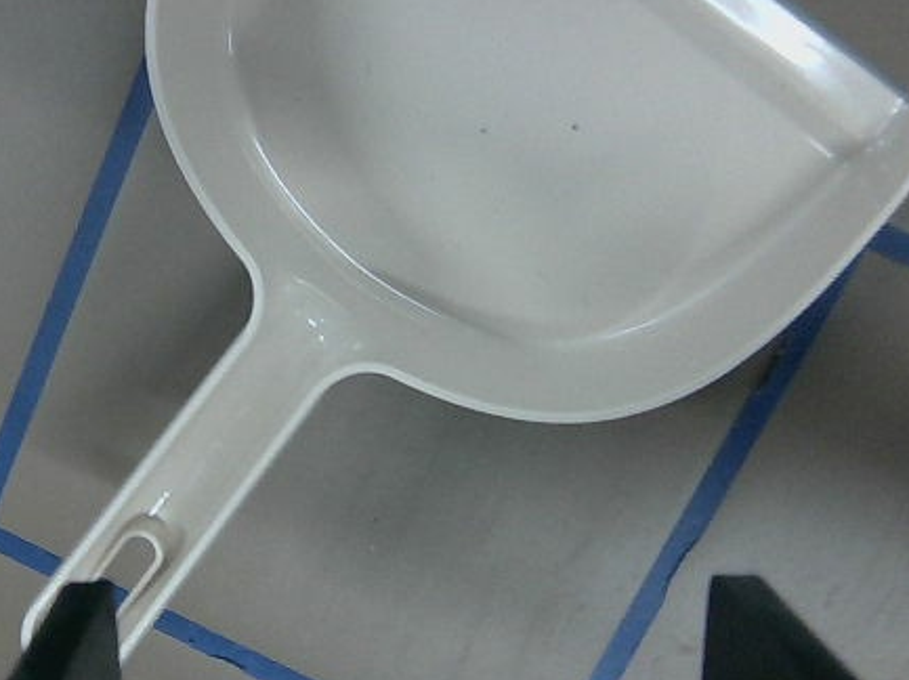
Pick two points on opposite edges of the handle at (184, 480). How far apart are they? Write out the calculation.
Real span: about 3.3 cm
Edge pixels: (150, 453), (229, 516)
Apparent span = sqrt((229 - 150)^2 + (516 - 453)^2) = 101 px
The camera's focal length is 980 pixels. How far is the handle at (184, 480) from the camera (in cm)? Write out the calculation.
Distance = focal length * real span / apparent span = 980 * 3.3 / 101 = 32.0 cm
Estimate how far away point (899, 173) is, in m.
0.30
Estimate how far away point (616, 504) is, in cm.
35.3
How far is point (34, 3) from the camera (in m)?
0.34
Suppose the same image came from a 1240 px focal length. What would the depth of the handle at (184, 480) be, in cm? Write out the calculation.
Distance = focal length * real span / apparent span = 1240 * 3.3 / 101 = 40.5 cm
